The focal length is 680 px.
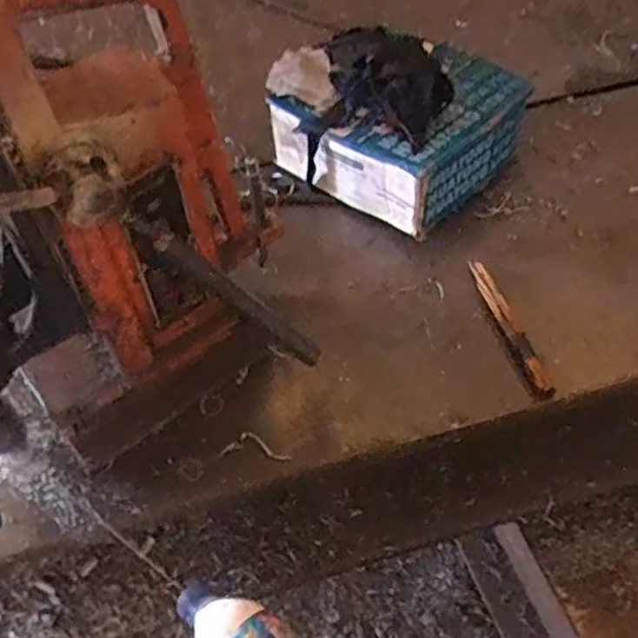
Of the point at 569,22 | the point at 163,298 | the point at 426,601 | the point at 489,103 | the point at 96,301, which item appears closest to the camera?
the point at 96,301

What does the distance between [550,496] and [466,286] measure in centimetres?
42.9

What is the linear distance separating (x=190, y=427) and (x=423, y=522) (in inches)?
19.58

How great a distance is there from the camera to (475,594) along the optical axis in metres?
1.347

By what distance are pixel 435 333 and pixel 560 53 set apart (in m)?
0.625

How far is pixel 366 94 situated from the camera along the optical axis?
2.846 feet

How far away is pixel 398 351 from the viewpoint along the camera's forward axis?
79.7 cm

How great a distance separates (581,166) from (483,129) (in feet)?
0.592

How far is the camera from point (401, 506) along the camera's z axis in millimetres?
1071

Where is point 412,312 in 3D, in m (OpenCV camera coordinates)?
(0.113, -0.008, 0.823)

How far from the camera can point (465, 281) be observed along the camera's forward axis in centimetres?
84.6

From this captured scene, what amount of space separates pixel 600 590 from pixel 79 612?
754mm

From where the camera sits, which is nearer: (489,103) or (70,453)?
(70,453)

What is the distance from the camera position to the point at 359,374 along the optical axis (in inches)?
30.78

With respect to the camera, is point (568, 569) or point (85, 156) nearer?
point (85, 156)

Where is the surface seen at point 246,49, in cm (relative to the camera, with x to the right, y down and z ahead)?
(-12.2, -45.3, 113.8)

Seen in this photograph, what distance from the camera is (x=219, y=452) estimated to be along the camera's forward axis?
0.729 metres

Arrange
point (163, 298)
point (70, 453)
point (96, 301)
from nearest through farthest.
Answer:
point (96, 301) < point (163, 298) < point (70, 453)

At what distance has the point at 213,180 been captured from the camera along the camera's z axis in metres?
0.667

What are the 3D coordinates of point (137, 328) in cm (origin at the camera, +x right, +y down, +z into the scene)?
(-17.7, 0.9, 66.2)

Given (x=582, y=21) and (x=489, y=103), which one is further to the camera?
(x=582, y=21)

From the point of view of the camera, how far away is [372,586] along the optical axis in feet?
4.490

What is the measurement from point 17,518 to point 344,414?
0.356 metres
